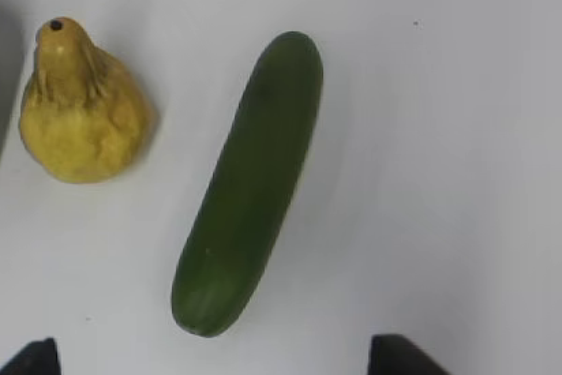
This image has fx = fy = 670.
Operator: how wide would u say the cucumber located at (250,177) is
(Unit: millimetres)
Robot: About 43 mm.
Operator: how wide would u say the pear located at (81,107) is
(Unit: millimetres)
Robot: About 66 mm.
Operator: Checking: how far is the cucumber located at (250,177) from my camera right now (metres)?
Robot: About 0.343 m.
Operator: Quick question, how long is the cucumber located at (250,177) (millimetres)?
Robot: About 175 mm.
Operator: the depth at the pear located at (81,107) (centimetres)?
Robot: About 32.8 cm.
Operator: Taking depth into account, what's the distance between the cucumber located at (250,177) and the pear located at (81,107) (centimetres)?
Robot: About 9.1 cm.
